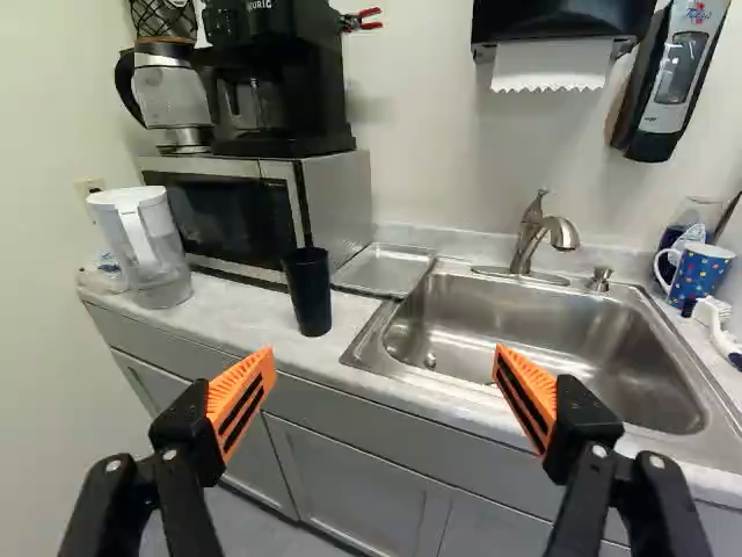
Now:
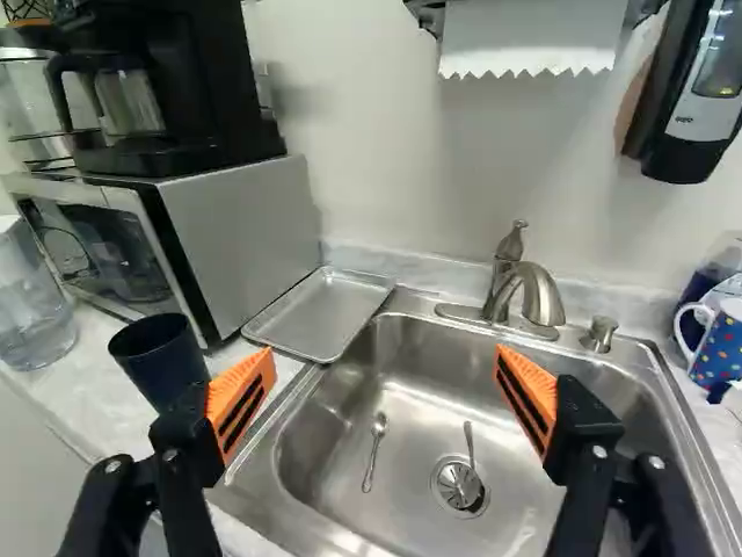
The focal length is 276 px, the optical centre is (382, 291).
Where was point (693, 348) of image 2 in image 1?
[669, 282]
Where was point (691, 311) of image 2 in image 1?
[665, 254]
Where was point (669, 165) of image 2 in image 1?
[642, 150]
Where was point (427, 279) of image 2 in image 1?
[460, 250]
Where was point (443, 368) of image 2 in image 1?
[479, 315]
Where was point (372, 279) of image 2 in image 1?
[418, 250]
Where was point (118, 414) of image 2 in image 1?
[253, 329]
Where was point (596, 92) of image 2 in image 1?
[591, 103]
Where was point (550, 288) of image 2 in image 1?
[570, 228]
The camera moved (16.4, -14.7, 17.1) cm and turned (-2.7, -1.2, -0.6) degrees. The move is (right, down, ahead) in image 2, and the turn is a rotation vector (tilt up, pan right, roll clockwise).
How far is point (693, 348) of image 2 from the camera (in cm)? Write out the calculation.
Same point in image 1: (669, 282)
Lens distortion: too large to triangulate
Estimated depth ≈ 48.4 cm
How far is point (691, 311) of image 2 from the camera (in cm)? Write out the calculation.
Same point in image 1: (665, 254)
Lens distortion: too large to triangulate
Estimated depth ≈ 48.2 cm
